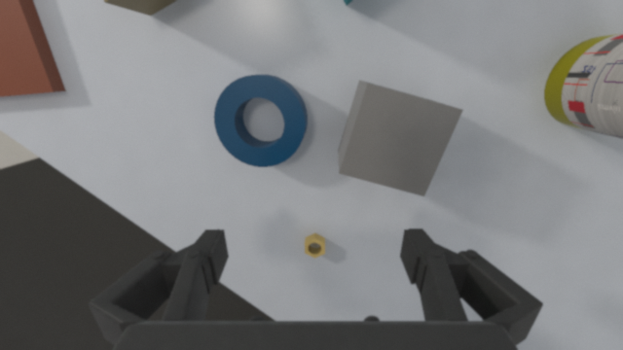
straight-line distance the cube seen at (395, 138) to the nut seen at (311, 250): 4.8 inches
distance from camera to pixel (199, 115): 7.9 inches
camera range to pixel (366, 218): 8.6 inches
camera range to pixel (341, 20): 6.8 inches
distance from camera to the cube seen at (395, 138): 5.8 inches
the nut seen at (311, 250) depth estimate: 9.0 inches
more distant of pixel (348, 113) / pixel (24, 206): pixel (24, 206)
